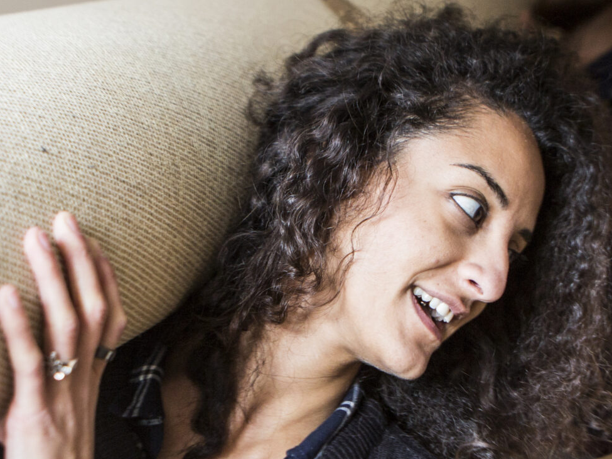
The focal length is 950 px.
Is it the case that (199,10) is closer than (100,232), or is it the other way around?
(100,232)

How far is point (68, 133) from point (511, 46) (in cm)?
50

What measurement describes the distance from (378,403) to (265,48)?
1.24 ft

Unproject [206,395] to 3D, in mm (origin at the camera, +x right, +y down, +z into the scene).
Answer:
(-96, 160, 899)

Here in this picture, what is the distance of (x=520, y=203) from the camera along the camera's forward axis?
896 mm

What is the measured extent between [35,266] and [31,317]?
3cm

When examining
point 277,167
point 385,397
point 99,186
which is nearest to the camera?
point 99,186

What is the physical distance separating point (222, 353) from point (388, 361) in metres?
0.16

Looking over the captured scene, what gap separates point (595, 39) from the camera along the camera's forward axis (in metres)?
1.86

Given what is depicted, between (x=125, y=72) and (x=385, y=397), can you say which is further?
(x=385, y=397)

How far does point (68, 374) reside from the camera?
0.64 metres

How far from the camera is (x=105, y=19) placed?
789mm

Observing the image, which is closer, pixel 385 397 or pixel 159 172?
pixel 159 172

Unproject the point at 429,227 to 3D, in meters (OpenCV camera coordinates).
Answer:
(0.11, 0.00, 0.84)

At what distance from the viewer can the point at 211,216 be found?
78cm

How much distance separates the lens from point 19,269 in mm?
579

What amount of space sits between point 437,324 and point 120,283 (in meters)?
0.33

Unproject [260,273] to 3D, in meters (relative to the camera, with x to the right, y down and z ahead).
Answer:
(-0.04, 0.04, 0.85)

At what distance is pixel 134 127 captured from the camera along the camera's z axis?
677mm

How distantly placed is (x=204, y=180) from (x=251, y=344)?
217 mm

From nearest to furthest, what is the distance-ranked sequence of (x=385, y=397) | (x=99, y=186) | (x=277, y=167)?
(x=99, y=186), (x=277, y=167), (x=385, y=397)

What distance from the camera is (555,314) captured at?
3.33ft

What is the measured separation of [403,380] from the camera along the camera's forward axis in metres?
1.01
